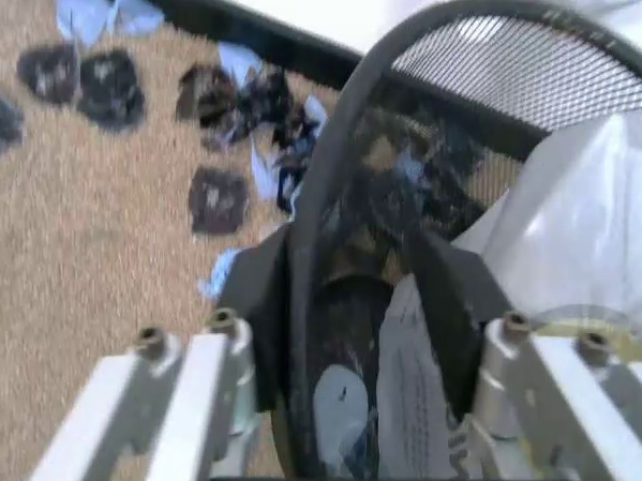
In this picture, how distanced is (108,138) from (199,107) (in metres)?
0.097

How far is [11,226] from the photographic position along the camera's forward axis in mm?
326

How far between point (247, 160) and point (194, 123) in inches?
2.59

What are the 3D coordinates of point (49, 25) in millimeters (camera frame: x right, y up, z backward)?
(-293, 175, -383)

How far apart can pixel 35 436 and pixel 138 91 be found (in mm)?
268

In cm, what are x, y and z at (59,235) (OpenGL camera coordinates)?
(-24.9, 0.4, -33.4)

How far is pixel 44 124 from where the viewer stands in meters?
0.356

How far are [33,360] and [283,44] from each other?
0.342 metres

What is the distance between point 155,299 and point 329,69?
10.92 inches

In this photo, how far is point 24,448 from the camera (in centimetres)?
28.7

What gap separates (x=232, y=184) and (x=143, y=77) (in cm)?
13.6

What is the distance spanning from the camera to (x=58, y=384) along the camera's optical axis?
0.304m

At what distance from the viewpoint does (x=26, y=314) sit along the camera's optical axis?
311mm

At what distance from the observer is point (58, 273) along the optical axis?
0.325 metres

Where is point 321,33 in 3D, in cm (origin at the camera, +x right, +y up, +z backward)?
(0.1, 17.8, -40.2)

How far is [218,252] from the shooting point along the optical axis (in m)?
0.366

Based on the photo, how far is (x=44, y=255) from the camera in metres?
0.326

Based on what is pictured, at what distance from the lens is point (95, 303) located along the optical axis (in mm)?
327
